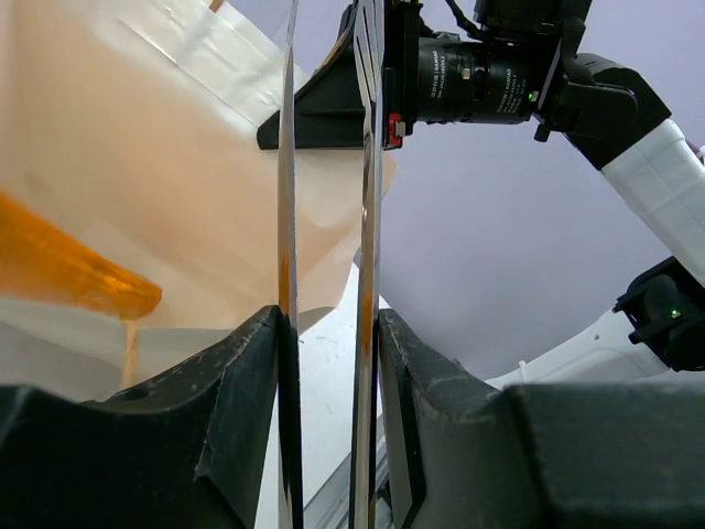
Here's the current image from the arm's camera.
How far into the scene is the spot at pixel (143,53), counting from the camera (inches)? Reply in plain English. From the lens, the spot at pixel (143,53) is about 10.4 in away.
what is distance of the spot at pixel (653,289) to the camera
I need it in inches. Reply in plain English. The spot at pixel (653,289) appears at a camera distance of 16.9 in.
For my depth test, please say which of the spot at pixel (239,217) and the spot at pixel (474,414) is the farther object. Reply in plain English. In this photo, of the spot at pixel (239,217) and the spot at pixel (474,414), the more distant one is the spot at pixel (239,217).
Work out how far the spot at pixel (564,170) is from the camera's viewpoint. I need it in inches. Reply in plain English. The spot at pixel (564,170) appears at a camera distance of 28.2 in.
Determine whether the spot at pixel (672,196) or the spot at pixel (553,171) is closer to the camera. Reply in plain English. Measured from the camera, the closer of the spot at pixel (672,196) and the spot at pixel (553,171) is the spot at pixel (672,196).
Distance from the spot at pixel (553,171) to the spot at pixel (239,217) (inches)? Reply in plain English. The vector from the spot at pixel (239,217) to the spot at pixel (553,171) has a length of 24.2 in.
